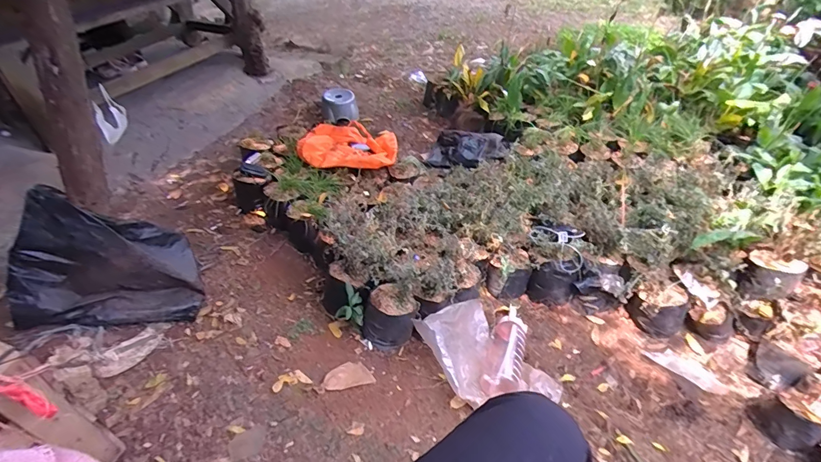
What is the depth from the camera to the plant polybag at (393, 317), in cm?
125.8
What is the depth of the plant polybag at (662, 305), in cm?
134.7
